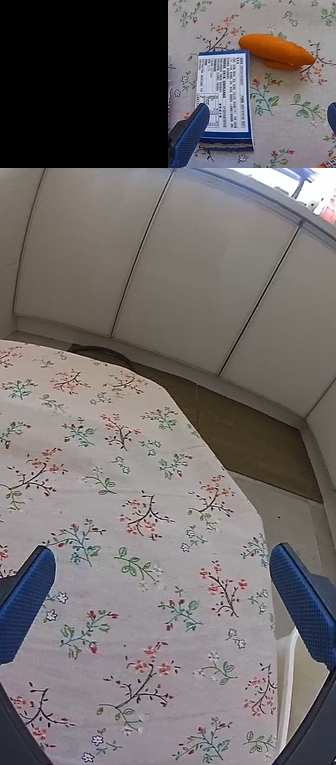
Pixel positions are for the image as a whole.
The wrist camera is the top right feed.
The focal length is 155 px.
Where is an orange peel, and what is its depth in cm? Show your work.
Location: (276, 51)
Edge pixels: (238, 40), (310, 65)
Apparent size = √((310 - 238)² + (65 - 40)²) = 76 px
Real size ≈ 8.4 cm
Distance = focal length × real size / apparent size = 155 × 8.4 / 76 = 17.1 cm
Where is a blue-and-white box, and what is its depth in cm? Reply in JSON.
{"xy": [224, 95], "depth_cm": 14.4}
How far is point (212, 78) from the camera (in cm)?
14.9
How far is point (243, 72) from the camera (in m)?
0.15
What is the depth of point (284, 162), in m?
0.14
